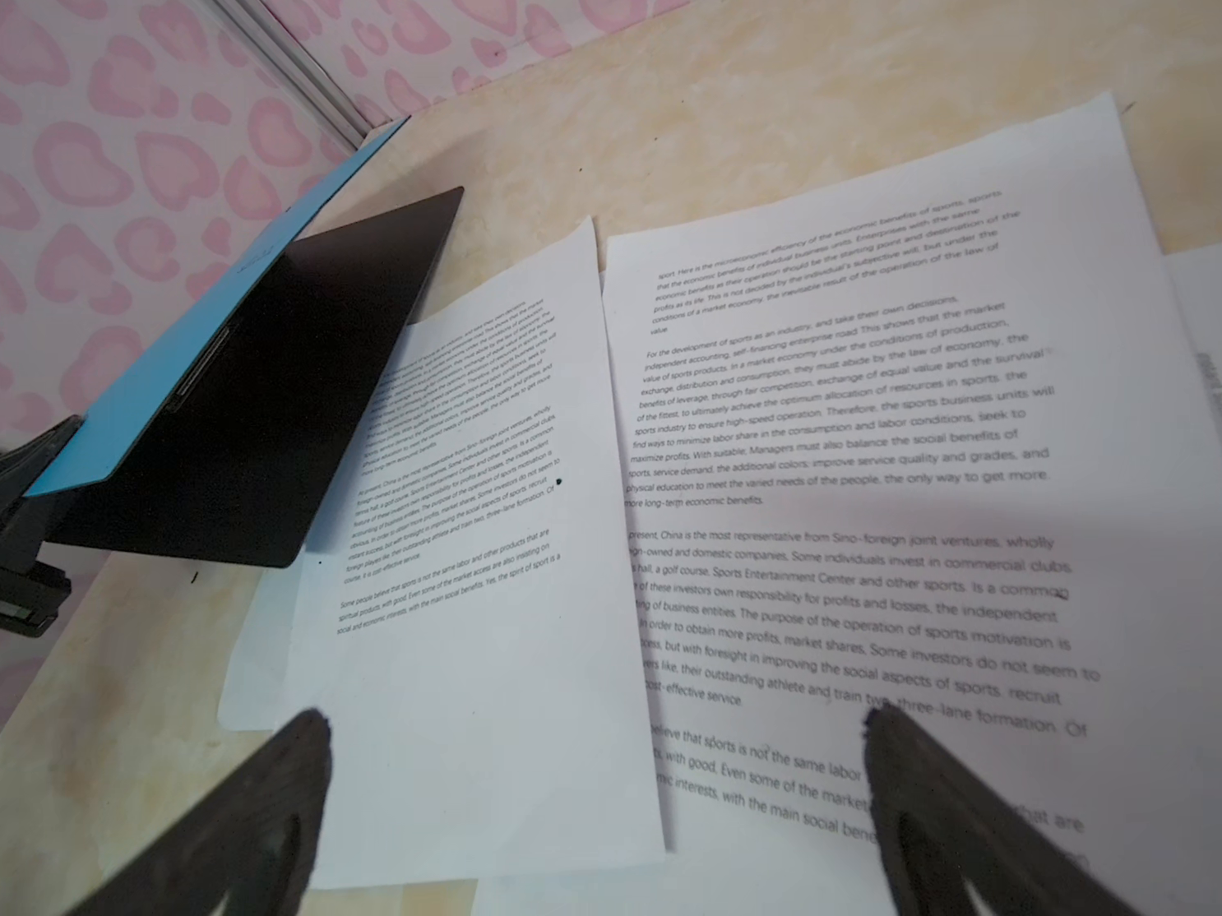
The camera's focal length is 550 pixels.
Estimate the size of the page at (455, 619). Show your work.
Actual span ≈ 29.6 cm
Opposite edges: (422, 322), (484, 873)
Span in pixels = √((484 − 422)² + (873 − 322)²) = 554 px
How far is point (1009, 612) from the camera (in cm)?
15.1
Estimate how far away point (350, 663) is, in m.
0.276
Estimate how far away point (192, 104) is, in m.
0.589
